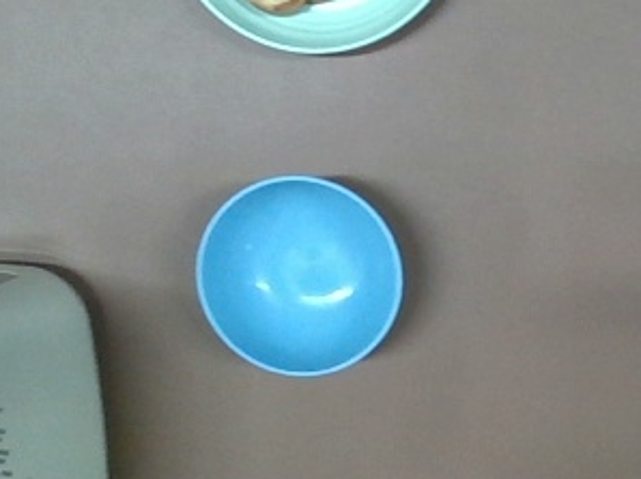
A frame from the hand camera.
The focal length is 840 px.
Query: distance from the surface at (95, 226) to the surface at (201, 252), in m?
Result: around 0.108 m
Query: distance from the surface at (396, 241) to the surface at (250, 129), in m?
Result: around 0.129 m
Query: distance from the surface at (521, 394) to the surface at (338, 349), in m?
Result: around 0.139 m
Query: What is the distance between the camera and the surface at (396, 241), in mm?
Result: around 591 mm
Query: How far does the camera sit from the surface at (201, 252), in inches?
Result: around 22.2 in
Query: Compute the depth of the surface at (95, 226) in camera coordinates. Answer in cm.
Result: around 63.0 cm
